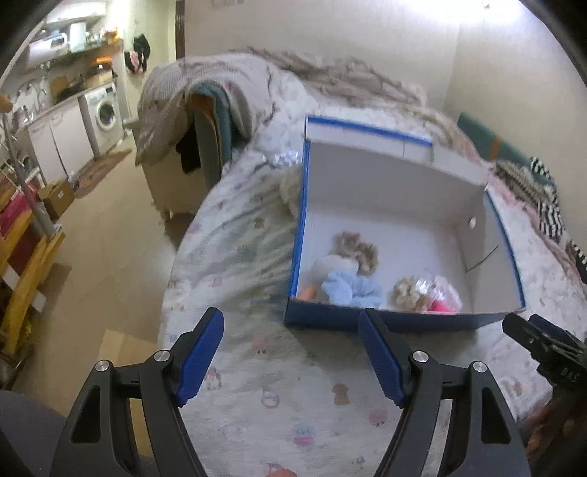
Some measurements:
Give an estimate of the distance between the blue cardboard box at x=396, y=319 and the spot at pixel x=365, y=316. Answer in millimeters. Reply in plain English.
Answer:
Roughly 126 millimeters in a straight line.
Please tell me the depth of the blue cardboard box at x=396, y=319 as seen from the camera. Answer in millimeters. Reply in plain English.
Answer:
I'd say 202 millimeters.
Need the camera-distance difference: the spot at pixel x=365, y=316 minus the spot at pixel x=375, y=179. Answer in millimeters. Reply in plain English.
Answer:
-226 millimeters.
